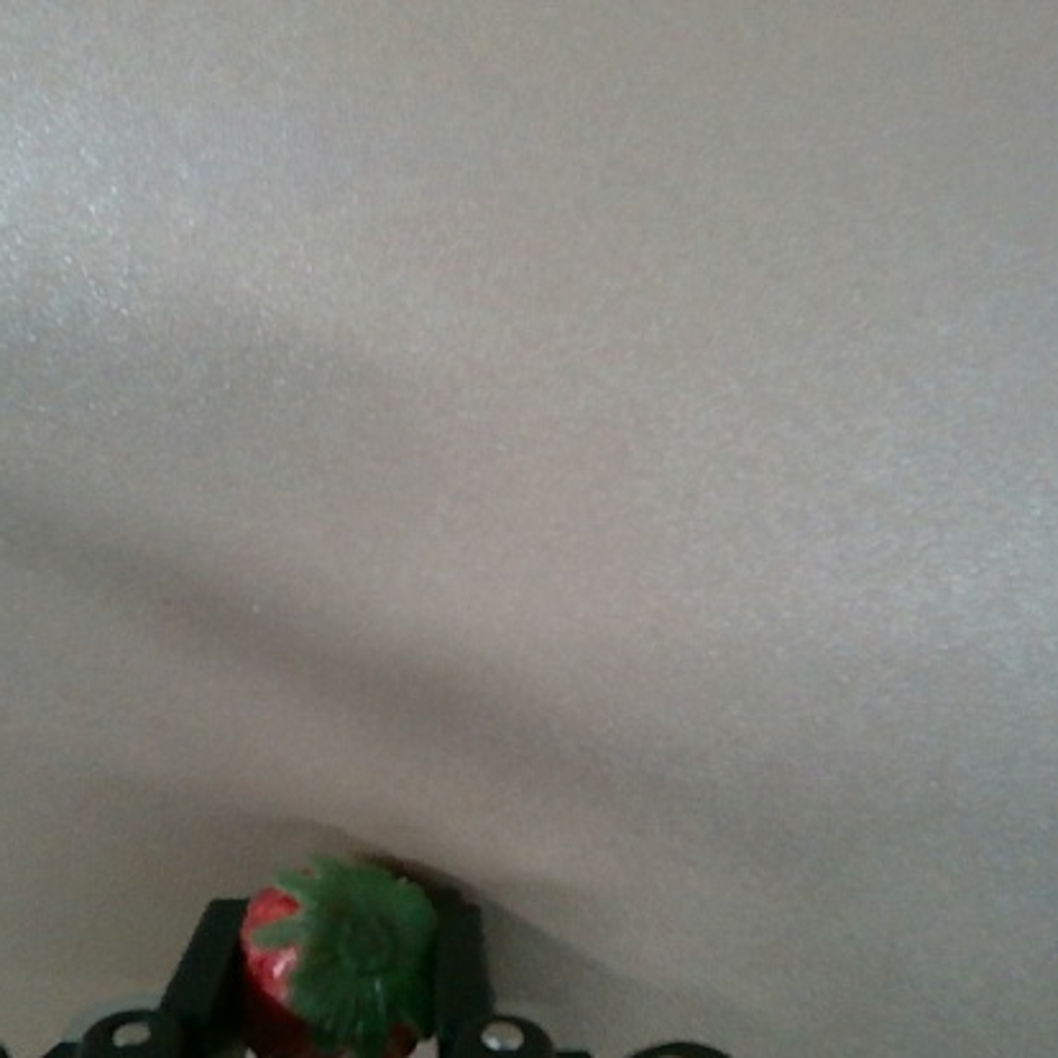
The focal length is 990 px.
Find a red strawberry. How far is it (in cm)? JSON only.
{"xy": [341, 934], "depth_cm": 13.6}
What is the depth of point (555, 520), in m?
0.146
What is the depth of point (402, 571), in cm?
14.9
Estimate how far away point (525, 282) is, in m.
0.142
